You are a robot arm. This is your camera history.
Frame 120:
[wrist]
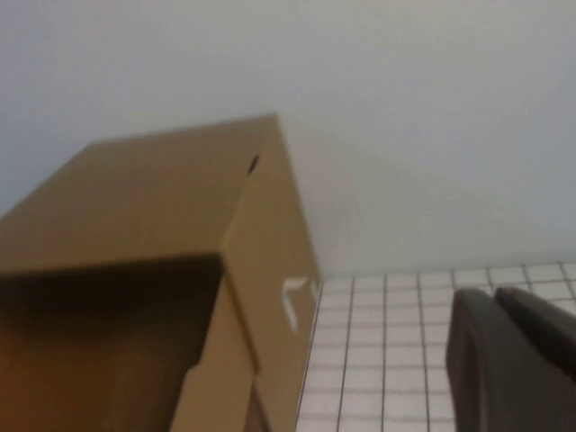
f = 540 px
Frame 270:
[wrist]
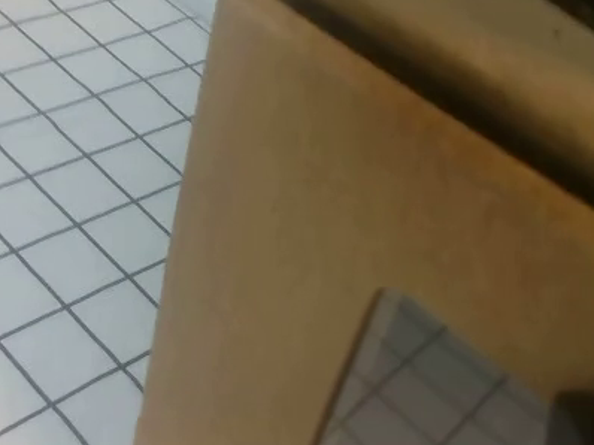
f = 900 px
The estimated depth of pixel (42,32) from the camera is 25.6 inches.
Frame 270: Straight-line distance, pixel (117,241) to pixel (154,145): 3.6 inches.
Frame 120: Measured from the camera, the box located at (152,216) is 20.9 inches away.
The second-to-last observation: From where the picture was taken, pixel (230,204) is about 20.1 inches away.
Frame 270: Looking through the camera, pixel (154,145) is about 22.6 inches away.
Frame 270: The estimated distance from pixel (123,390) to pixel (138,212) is 5.1 inches.
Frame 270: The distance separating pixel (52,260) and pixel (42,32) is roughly 9.1 inches.
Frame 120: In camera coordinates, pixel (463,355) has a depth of 4.1 inches.
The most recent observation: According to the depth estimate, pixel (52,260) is 19.1 inches from the camera.
